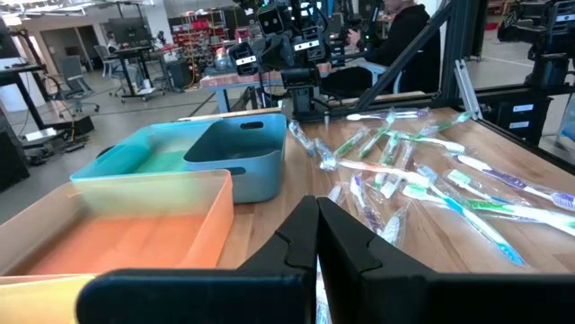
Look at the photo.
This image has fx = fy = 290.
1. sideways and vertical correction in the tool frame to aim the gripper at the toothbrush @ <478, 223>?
Move 200 mm to the right and 116 mm down.
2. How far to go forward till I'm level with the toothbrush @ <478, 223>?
Around 184 mm forward.
